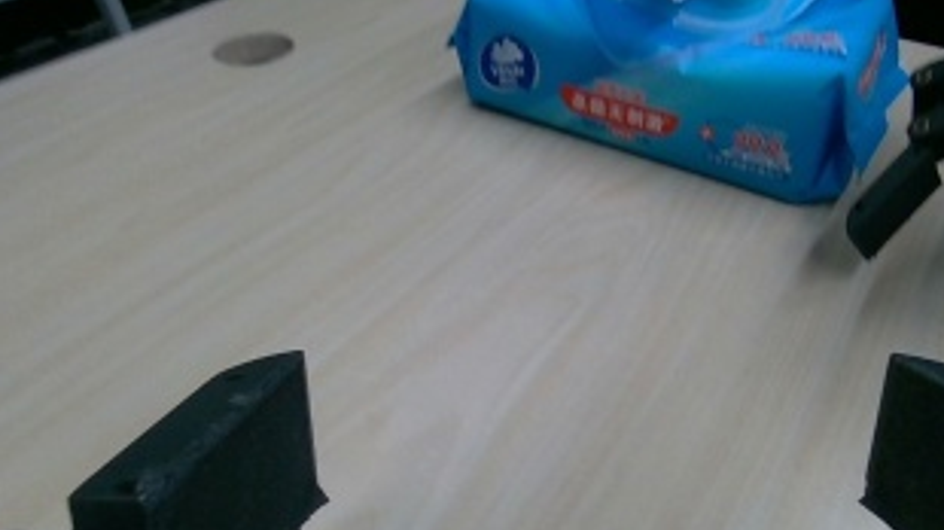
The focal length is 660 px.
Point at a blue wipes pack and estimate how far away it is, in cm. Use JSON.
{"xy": [732, 77], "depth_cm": 28.0}
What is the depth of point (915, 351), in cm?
24.3
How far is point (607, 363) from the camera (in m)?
0.237
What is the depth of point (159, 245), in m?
0.280
